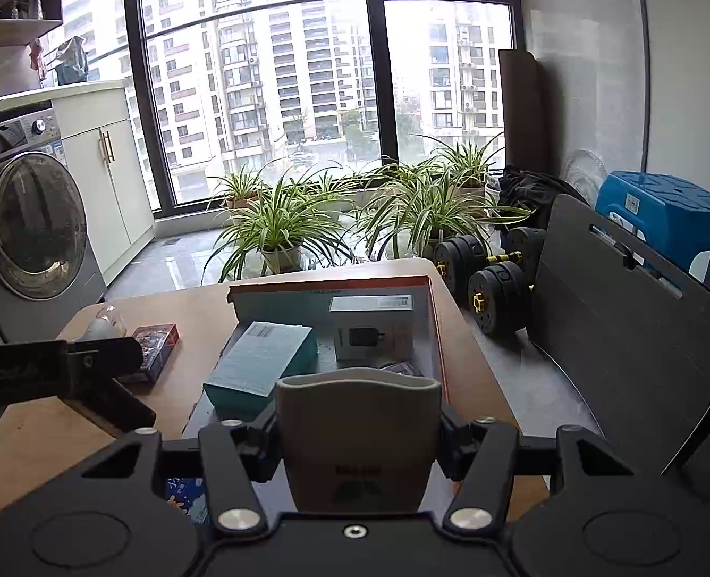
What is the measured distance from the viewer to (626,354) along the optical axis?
0.596 m

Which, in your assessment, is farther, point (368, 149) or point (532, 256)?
point (368, 149)

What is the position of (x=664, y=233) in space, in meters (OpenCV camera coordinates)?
(0.537, -0.104, 0.531)

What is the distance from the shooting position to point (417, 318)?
0.420 m

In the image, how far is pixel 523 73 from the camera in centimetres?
143.0

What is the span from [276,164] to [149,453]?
2.010 metres

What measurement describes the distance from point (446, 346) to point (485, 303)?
0.623 m

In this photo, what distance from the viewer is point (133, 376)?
37.7 cm

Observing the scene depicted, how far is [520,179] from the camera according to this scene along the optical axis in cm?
135.7

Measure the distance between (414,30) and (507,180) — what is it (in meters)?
0.915

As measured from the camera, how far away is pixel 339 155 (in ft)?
6.347

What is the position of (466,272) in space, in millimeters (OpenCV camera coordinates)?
(310, -48, 1075)

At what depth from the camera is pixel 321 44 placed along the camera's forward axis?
5.434 ft

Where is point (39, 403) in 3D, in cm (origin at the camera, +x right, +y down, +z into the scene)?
(-38.9, 13.5, 35.8)

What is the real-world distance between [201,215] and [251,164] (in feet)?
1.217

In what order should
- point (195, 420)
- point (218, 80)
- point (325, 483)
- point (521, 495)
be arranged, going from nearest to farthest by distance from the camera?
point (325, 483)
point (521, 495)
point (195, 420)
point (218, 80)

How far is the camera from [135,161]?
174.1cm

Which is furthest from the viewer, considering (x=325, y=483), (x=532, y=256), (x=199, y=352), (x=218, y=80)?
(x=218, y=80)

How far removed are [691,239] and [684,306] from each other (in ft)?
0.505

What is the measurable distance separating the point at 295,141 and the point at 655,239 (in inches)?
66.74

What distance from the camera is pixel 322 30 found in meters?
1.620

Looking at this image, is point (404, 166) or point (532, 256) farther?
point (404, 166)

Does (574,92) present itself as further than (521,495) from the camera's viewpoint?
Yes
